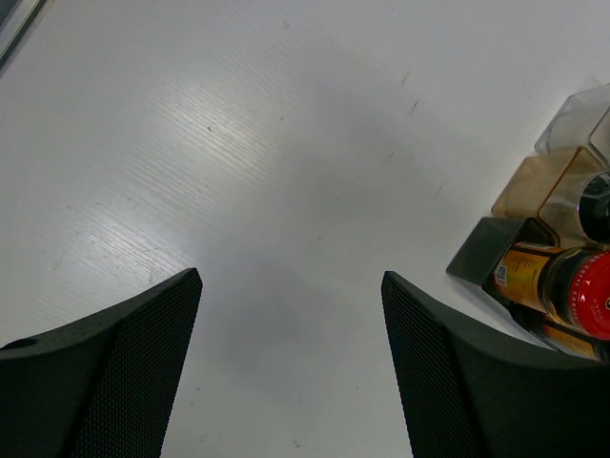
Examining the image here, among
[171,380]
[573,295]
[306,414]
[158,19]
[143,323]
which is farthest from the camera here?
[306,414]

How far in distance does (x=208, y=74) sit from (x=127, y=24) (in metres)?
0.073

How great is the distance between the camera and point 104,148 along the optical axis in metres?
0.308

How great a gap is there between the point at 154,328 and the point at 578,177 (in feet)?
1.203

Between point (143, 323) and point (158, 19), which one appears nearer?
point (143, 323)

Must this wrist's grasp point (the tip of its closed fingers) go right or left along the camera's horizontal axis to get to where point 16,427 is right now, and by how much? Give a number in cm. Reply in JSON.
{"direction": "left", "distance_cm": 4.1}

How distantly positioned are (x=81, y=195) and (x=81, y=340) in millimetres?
273

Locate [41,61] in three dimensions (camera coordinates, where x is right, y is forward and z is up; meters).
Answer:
(-0.207, 0.292, 0.134)

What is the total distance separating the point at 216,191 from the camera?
330 millimetres

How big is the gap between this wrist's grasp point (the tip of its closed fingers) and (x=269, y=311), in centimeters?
21.2

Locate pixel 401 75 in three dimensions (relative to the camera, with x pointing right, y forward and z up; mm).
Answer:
(94, 353, 148)

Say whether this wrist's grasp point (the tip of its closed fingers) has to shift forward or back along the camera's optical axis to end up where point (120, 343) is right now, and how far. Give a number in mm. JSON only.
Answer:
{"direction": "back", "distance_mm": 60}

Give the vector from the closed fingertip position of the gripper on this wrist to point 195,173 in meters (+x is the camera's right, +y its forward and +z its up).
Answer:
(-0.088, 0.175, 0.068)

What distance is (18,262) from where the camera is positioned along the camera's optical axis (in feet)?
0.997

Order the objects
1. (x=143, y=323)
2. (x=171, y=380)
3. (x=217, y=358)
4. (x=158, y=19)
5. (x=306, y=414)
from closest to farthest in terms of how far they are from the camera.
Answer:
(x=143, y=323) → (x=171, y=380) → (x=158, y=19) → (x=217, y=358) → (x=306, y=414)

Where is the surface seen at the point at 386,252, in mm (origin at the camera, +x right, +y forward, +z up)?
(82, 370, -21)

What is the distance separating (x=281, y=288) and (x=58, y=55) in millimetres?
267

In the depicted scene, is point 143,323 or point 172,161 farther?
point 172,161

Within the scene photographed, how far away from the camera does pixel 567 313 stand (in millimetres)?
274

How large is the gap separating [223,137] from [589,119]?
13.33 inches

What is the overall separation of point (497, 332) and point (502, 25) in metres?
0.395

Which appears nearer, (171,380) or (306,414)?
(171,380)

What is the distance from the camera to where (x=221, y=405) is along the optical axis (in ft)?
1.158

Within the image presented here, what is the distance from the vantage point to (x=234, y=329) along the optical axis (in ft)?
1.138

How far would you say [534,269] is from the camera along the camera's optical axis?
308 mm

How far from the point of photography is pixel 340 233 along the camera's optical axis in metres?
0.358

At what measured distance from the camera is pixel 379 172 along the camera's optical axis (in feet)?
1.179
